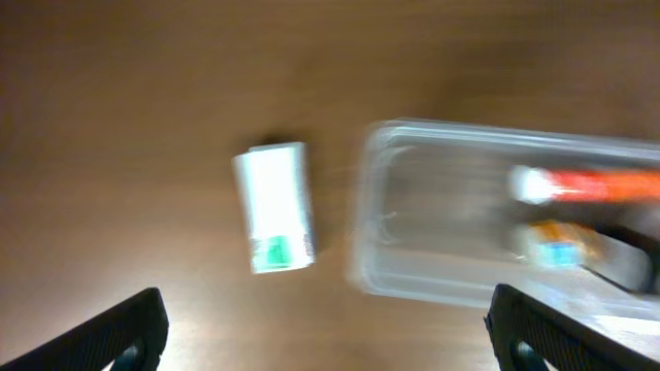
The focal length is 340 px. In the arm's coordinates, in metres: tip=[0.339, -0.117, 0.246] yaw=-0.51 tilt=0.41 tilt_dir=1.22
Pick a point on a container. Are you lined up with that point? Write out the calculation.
Container: at (438, 216)
Going straight down, the gripper lands at: (348, 205)
Gap right in the picture ≈ 0.094 m
Gap up in the picture ≈ -0.010 m
Picture right, in the arm's axes = (cos(yaw), sin(yaw)) = (cos(-0.51), sin(-0.51)) = (0.873, -0.488)
Picture up, in the arm's axes = (-sin(yaw), cos(yaw)) = (0.488, 0.873)
Move = gap right * picture right + gap up * picture up = 0.094 * (0.873, -0.488) + (-0.010) * (0.488, 0.873) = (0.077, -0.055) m
New position = tip + move = (0.339, -0.117) + (0.077, -0.055) = (0.416, -0.172) m
Length of the move = sqrt(0.077^2 + (-0.055)^2) = 0.095 m
Lined up (within 0.02 m)? 0.095 >= 0.02, so no
